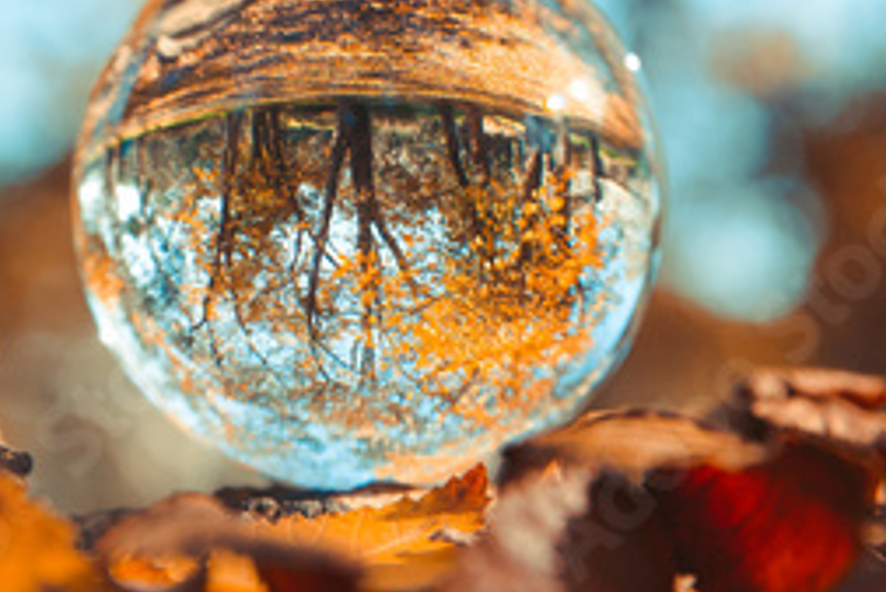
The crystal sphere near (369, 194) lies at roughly 20.7 centimetres from the camera.
